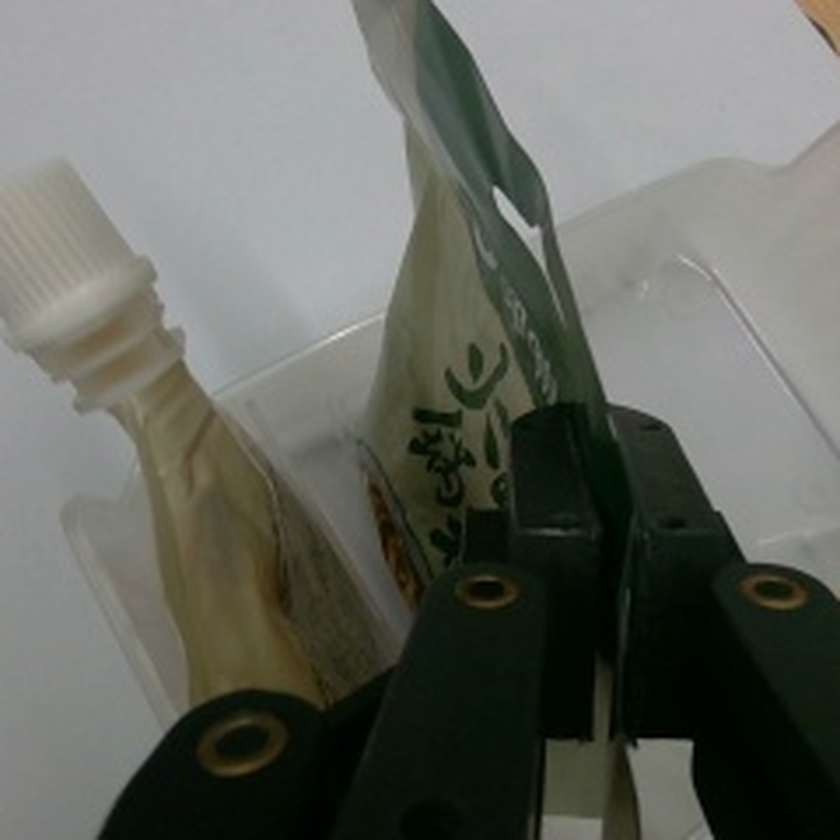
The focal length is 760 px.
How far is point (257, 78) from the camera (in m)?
0.28
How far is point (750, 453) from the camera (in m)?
0.28
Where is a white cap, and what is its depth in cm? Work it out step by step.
Position in the image: (29, 236)
Endpoints: (4, 324), (123, 244)
Apparent span = sqrt((123 - 4)^2 + (324 - 244)^2) = 143 px
Physical span: about 1.6 cm
Depth = focal length * physical span / apparent span = 760 * 1.6 / 143 = 8.5 cm
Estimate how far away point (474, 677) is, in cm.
6.1
